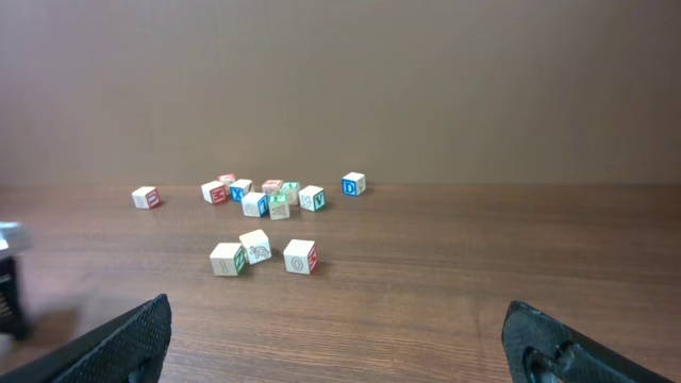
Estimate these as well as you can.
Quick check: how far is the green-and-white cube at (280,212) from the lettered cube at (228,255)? 14.6 centimeters
